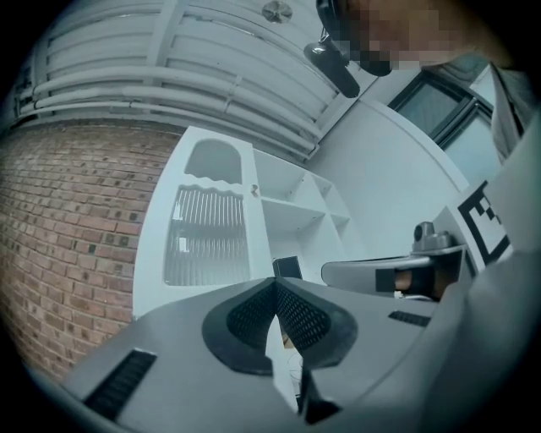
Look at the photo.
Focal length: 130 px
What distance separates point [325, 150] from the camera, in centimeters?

137.0

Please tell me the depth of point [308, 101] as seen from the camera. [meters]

1.145

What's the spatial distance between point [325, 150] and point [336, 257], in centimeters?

132.7

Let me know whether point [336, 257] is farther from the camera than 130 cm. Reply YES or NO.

NO

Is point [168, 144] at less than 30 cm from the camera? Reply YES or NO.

NO

